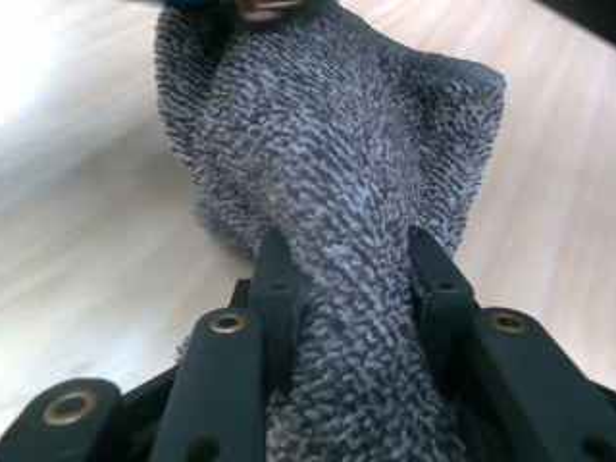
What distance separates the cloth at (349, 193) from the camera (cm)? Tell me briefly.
The cloth at (349, 193) sits 8.1 cm from the camera.
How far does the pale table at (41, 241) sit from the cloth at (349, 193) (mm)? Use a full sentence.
The vector from the cloth at (349, 193) to the pale table at (41, 241) has a length of 114 mm.
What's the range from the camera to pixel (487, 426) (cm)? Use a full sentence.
Relative to the camera, pixel (487, 426) sits at a depth of 6.3 cm.
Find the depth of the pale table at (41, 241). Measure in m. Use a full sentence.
Along the camera's viewing axis, the pale table at (41, 241) is 0.139 m out.
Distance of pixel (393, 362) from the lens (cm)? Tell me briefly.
The distance from the camera to pixel (393, 362) is 7.3 cm.
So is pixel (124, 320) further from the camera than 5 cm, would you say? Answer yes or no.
yes
